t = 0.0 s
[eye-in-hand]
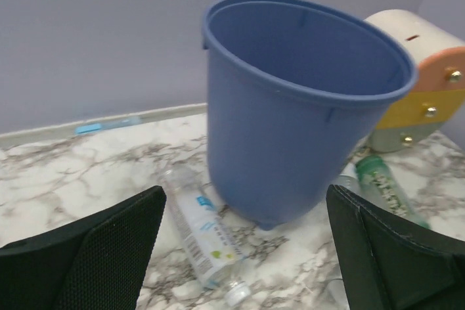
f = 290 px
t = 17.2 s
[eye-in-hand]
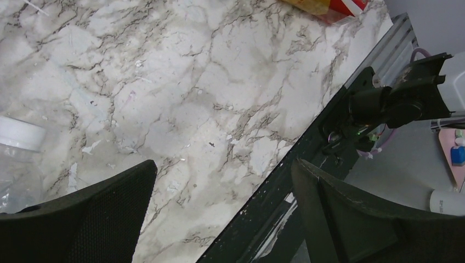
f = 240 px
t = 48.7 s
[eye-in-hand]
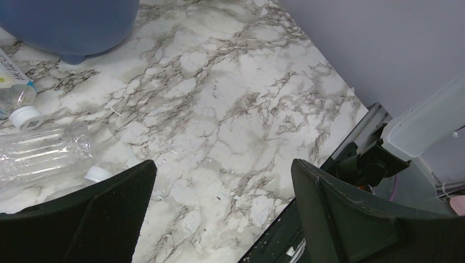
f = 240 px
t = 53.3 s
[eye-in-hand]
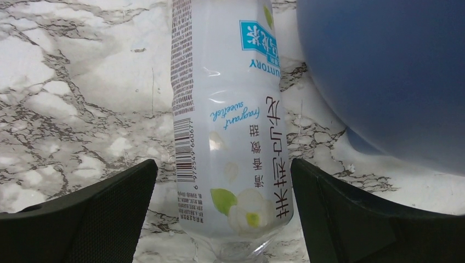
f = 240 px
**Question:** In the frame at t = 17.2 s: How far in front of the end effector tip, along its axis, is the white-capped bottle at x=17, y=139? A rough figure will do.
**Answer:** 2 cm

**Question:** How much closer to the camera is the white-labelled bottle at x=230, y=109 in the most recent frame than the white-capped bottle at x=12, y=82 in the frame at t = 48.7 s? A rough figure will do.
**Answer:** 17 cm

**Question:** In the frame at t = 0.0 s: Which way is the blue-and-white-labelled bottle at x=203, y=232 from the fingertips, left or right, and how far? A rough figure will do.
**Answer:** left 6 cm

